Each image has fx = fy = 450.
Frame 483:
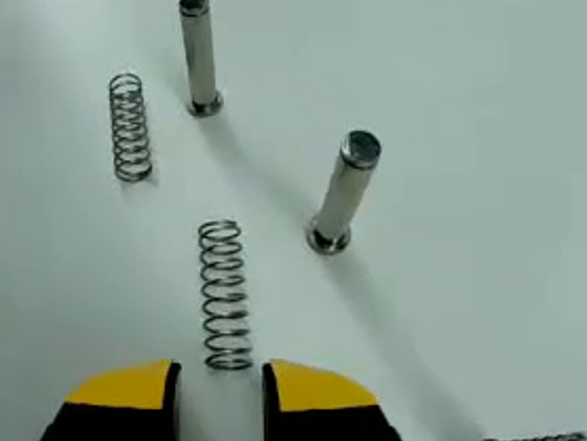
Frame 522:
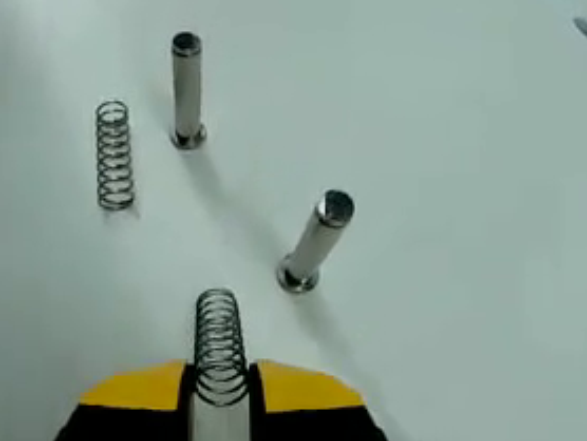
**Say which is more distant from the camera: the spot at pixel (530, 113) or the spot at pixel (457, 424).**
The spot at pixel (530, 113).

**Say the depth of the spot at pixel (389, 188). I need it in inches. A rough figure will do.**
8 inches.

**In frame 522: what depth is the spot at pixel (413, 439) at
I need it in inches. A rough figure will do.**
6 inches.

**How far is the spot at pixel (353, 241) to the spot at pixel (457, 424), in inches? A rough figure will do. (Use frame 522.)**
4 inches.

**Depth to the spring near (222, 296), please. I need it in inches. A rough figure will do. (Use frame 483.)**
6 inches.

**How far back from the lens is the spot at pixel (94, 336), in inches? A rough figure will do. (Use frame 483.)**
6 inches.

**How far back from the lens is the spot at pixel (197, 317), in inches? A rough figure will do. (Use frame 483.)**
6 inches.

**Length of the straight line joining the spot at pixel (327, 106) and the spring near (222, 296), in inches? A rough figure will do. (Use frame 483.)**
4 inches.

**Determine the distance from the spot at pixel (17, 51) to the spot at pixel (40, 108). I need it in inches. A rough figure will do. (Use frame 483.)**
2 inches.

